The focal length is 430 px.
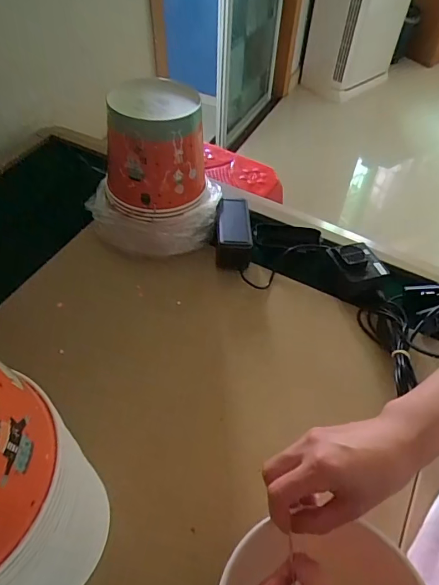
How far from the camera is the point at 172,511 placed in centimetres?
46.5

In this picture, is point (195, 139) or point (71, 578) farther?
point (195, 139)

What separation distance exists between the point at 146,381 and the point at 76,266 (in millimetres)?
230

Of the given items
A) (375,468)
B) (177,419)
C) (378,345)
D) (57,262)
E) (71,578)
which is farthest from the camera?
(57,262)

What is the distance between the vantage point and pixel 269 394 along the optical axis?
574 mm

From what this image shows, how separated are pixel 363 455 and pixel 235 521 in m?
0.206

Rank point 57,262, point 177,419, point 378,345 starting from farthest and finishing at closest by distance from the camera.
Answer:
point 57,262, point 378,345, point 177,419

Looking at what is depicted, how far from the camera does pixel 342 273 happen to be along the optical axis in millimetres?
644

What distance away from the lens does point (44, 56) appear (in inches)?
39.48

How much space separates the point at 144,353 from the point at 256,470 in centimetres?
21.8

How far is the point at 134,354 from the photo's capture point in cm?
60.1

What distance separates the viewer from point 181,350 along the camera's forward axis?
606mm

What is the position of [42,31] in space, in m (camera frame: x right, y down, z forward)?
(-0.391, -0.577, 0.951)

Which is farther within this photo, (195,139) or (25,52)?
(25,52)

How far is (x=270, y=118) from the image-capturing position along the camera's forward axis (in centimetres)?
245.0

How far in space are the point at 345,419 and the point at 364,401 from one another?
3.9 centimetres

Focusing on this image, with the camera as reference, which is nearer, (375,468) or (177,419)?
(375,468)

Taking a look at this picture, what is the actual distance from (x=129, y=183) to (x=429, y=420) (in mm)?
489

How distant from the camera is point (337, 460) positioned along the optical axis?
0.320 metres

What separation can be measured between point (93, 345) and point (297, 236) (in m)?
0.364

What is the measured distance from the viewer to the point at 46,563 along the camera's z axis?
422 millimetres

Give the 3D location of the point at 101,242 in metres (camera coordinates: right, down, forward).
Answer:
(-0.192, -0.081, 0.695)

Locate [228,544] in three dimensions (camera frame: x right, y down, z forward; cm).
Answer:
(0.9, 26.4, 44.9)
